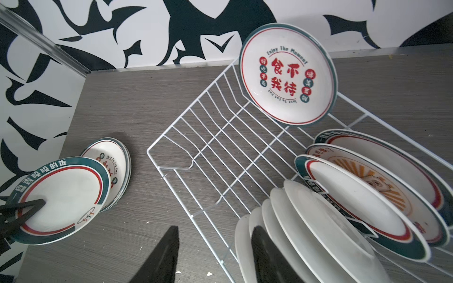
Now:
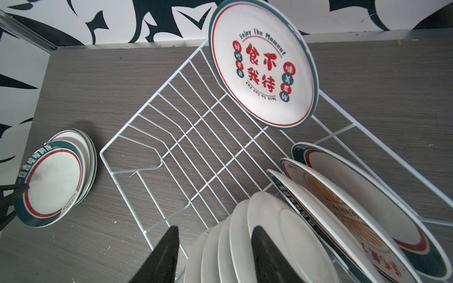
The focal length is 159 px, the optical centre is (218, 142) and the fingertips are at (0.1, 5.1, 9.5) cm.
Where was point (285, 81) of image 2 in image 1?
[306, 85]
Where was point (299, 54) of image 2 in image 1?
[321, 61]
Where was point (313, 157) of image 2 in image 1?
[338, 142]
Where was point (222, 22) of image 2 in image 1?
[253, 43]
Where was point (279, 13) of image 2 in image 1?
[306, 32]
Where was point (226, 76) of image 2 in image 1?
[250, 87]
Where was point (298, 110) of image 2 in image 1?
[318, 107]
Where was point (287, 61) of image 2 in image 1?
[308, 68]
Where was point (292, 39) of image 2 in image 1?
[315, 50]
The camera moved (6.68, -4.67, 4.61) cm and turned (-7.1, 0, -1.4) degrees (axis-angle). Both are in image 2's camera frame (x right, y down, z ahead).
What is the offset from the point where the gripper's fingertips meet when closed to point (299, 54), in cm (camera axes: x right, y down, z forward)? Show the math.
Match in image 1: (321, 61)
Lens distortion: small
Corrected for the turn = (321, 61) rotated by (7.1, 0, 1.4) degrees = (331, 37)
Shift in x = 331 − 299 = 32 px
Pixels from centre = 331 − 218 = 113 px
Depth = (focal length × move right − pixels from centre × move ahead) ÷ shift = (159 × 6.68 − 113 × 4.61) ÷ 32 = (1062.12 − 520.93) ÷ 32 = 541.19 ÷ 32 = 16.9 cm
Right of the camera ≈ 8.8 cm
Down from the camera ≈ -8.9 cm
Offset = (right, down, depth) − fingertips = (8.8, -8.9, 16.9) − (0.1, 5.1, 9.5) = (8.7, -14.0, 7.4) cm
Would closing now pinch that exact spot? no
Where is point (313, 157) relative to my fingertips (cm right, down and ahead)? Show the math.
Match in image 1: (338, 142)
Lens distortion: small
Corrected for the turn = (338, 142) rotated by (7.1, 0, 1.4) degrees = (339, 125)
Shift in y = 125 − 157 = -32 px
Pixels from centre = 125 − 142 = -17 px
Depth = (focal length × move down − pixels from centre × move ahead) ÷ shift = (159 × (-4.67) − (-17) × 4.61) ÷ (-32) = (-742.53 − (-78.37)) ÷ (-32) = -664.16 ÷ (-32) = 20.8 cm
Right of the camera ≈ 12.6 cm
Down from the camera ≈ 1.8 cm
Offset = (right, down, depth) − fingertips = (12.6, 1.8, 20.8) − (0.1, 5.1, 9.5) = (12.5, -3.3, 11.3) cm
Would closing now pinch that exact spot? no
